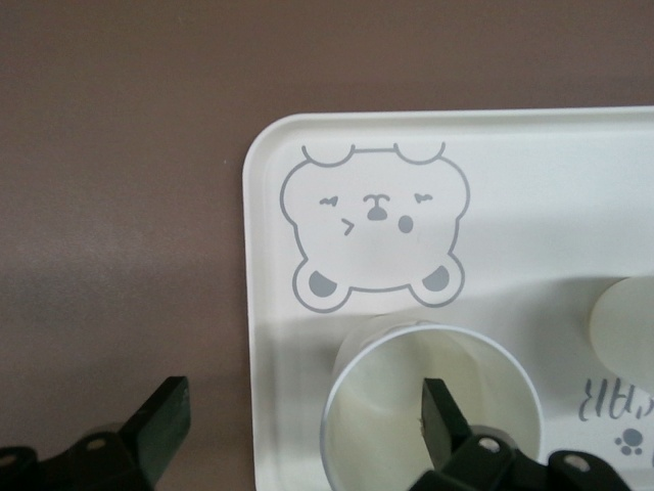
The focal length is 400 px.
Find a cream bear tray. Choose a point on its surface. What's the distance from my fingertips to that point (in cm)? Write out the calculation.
Where the fingertips would meet: pixel (305, 399), depth ≈ 16.4 cm
Cream bear tray: pixel (488, 222), depth ≈ 22.0 cm
Ahead = object depth - fingertip depth = 22.0 - 16.4 = 5.6 cm
Right of the fingertips ≈ 9.9 cm
Down from the fingertips ≈ -7.8 cm
Straight-line distance = sqrt(ahead^2 + right^2 + down^2) = sqrt(5.6^2 + 9.9^2 + (-7.8)^2) = 13.8 cm
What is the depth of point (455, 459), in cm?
10.0
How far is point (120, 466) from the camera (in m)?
0.10
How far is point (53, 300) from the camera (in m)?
0.21
